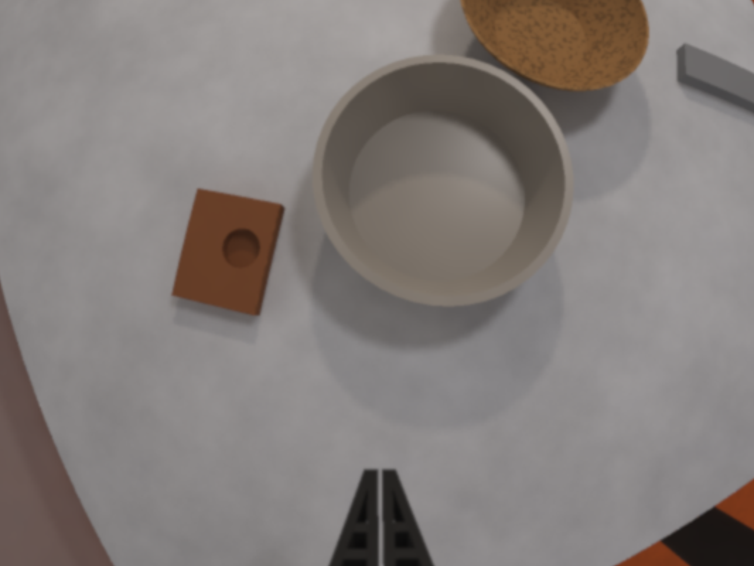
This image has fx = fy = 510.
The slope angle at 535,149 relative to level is 77°.
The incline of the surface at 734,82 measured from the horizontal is 0°.
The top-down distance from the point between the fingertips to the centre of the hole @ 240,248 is 4.4in.
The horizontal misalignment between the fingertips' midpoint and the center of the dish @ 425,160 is 4.5in.
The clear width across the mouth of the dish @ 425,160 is 4.6in.
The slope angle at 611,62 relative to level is 55°.
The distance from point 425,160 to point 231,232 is 4.5in.
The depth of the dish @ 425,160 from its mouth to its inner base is 1.6in.
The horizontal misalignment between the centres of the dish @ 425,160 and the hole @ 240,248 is 4.4in.
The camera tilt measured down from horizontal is 86°.
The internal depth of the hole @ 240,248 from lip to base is 0.3in.
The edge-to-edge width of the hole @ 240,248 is 0.9in.
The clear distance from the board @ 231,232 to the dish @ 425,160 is 1.1in.
